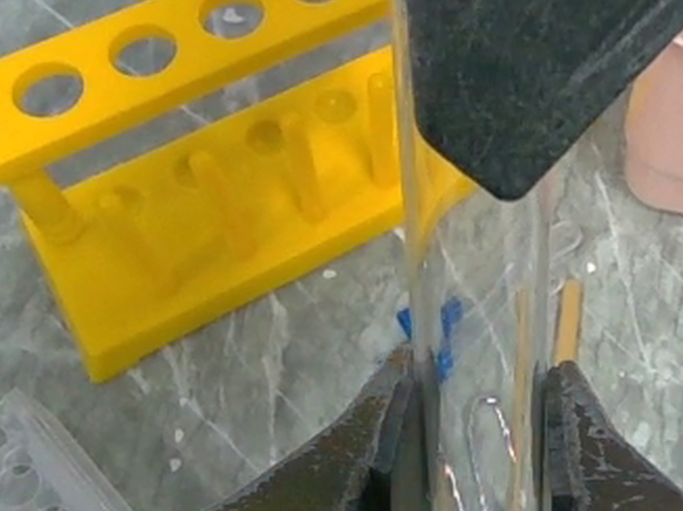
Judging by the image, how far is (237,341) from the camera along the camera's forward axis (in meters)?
0.369

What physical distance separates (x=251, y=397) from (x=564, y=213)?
0.492ft

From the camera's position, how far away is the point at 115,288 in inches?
14.47

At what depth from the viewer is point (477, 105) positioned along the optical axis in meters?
0.079

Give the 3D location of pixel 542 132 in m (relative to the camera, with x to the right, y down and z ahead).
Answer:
(0.018, -0.011, 0.079)

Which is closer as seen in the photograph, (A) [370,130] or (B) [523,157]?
(B) [523,157]

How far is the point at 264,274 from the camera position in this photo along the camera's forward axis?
367mm

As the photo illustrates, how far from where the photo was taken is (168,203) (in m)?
0.382

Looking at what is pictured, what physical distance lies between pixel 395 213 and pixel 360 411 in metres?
0.265

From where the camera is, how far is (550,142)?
0.079 metres

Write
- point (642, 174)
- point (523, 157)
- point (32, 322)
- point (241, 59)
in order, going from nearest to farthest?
point (523, 157)
point (241, 59)
point (642, 174)
point (32, 322)

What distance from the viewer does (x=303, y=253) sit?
369 mm

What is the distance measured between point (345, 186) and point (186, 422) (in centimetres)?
11.1

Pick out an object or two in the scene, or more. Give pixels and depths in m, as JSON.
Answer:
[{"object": "yellow rack", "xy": [193, 82], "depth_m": 0.314}]

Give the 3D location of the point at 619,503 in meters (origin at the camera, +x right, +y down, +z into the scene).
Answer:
(0.026, 0.024, 0.083)

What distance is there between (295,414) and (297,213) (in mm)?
80

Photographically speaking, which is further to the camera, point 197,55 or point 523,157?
point 197,55

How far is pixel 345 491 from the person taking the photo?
0.298 ft
